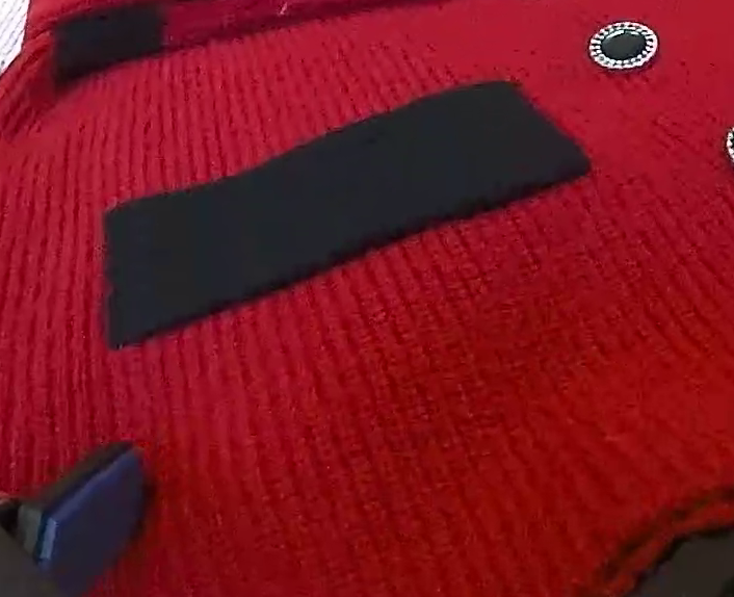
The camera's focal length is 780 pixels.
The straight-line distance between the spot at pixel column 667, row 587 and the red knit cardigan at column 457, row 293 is 90 mm.
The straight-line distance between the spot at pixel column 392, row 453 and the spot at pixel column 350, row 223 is 68 mm.
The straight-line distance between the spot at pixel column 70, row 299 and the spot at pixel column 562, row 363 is 118 mm.
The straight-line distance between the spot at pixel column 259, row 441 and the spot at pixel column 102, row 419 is 36 mm.
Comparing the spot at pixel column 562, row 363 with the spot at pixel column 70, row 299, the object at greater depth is the spot at pixel column 70, row 299.
